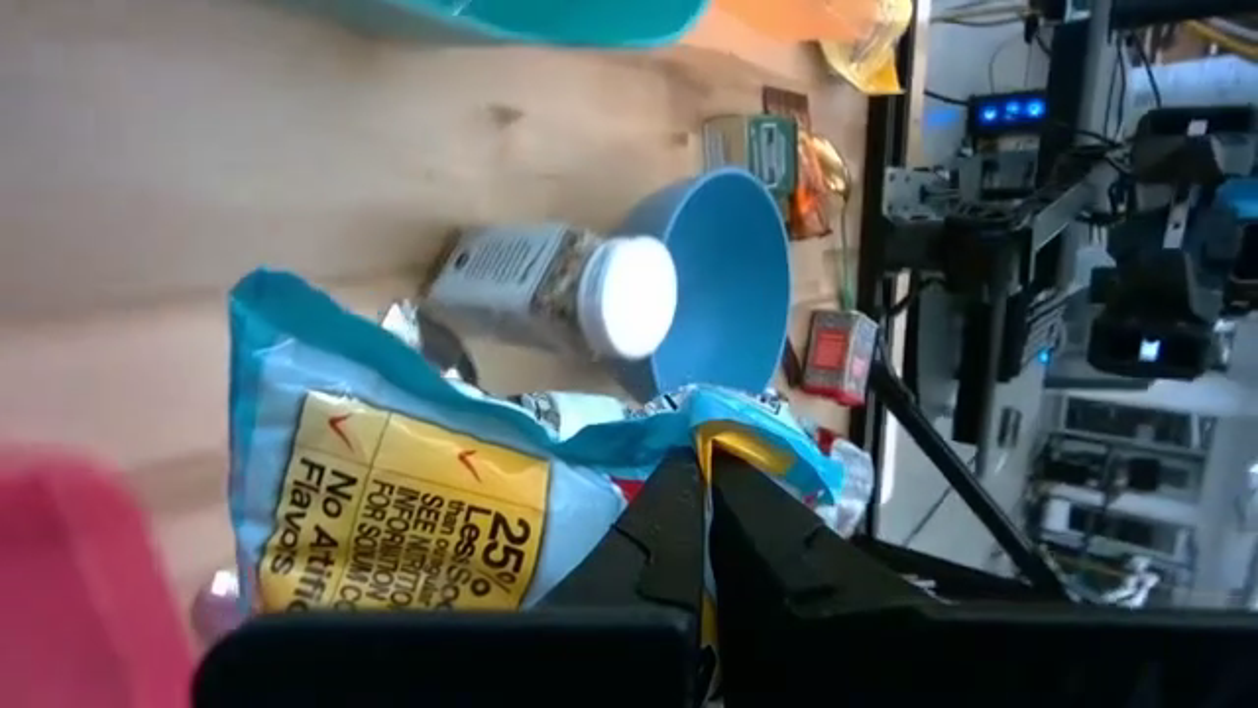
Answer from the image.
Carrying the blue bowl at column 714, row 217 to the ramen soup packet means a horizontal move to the left in the frame.
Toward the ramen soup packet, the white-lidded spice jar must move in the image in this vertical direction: down.
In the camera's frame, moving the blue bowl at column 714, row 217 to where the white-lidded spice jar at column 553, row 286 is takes 79 mm to the left, 59 mm down and 150 mm back.
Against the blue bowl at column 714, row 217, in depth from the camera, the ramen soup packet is closer.
